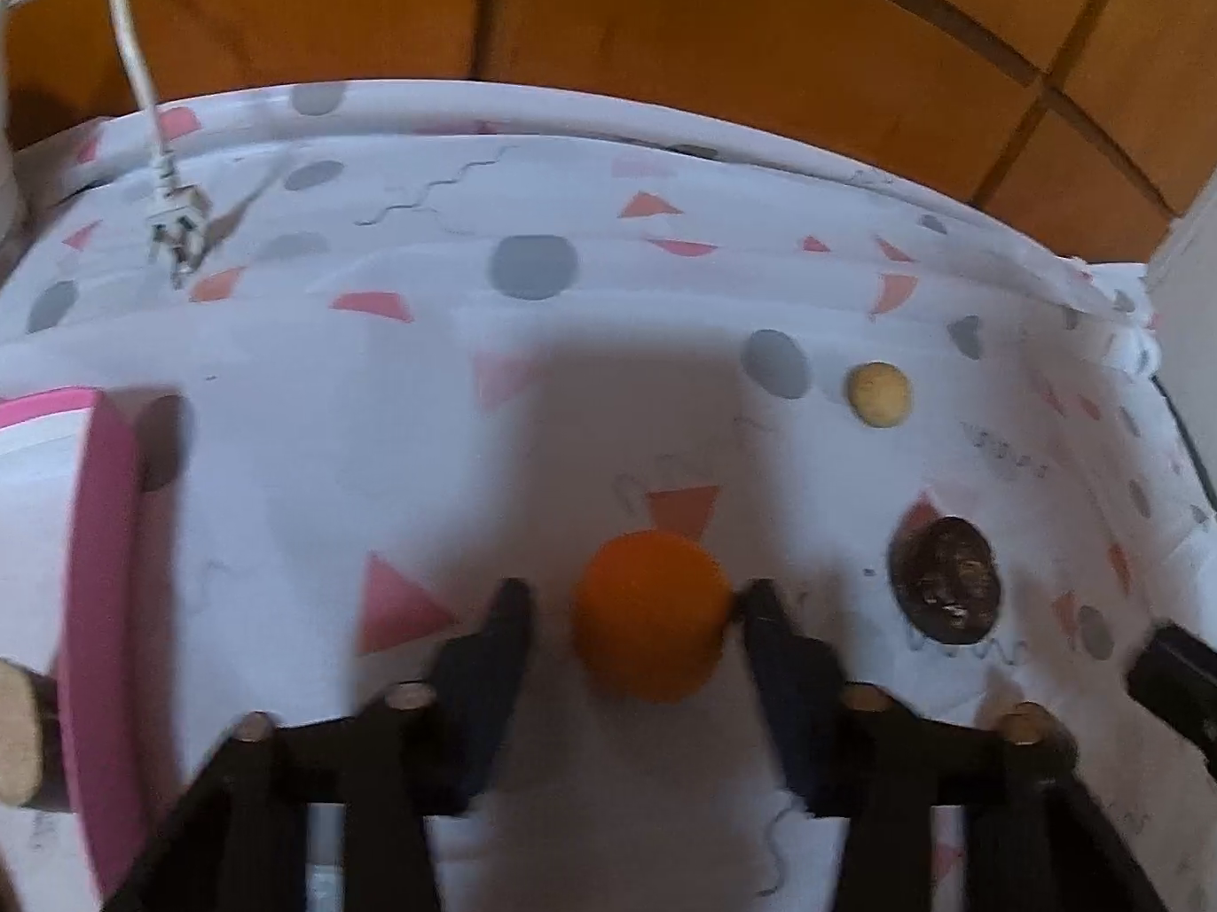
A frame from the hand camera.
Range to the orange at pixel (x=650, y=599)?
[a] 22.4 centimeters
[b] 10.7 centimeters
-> [b] 10.7 centimeters
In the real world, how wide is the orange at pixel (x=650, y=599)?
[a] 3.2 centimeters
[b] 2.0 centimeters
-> [a] 3.2 centimeters
